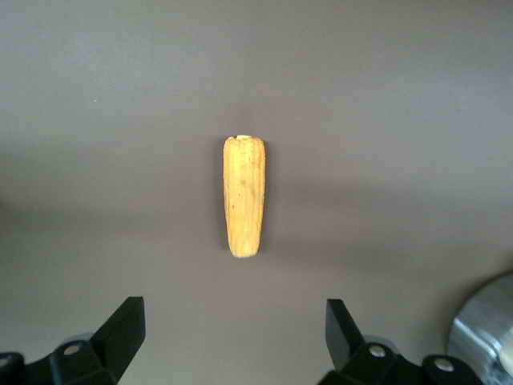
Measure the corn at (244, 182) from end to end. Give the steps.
Physical span ≈ 15.2 cm
Edge pixels: (244, 135), (244, 257)
Span in pixels = 257 - 135 = 122 px
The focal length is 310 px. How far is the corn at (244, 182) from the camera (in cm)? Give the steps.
Distance = focal length × physical span / span in pixels = 310 × 15.2 / 122 = 38.6 cm
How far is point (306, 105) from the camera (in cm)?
39.3
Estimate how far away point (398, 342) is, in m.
0.474
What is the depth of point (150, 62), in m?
0.380
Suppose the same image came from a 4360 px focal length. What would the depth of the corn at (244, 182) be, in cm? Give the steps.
Distance = focal length × physical span / span in pixels = 4360 × 15.2 / 122 = 543.2 cm
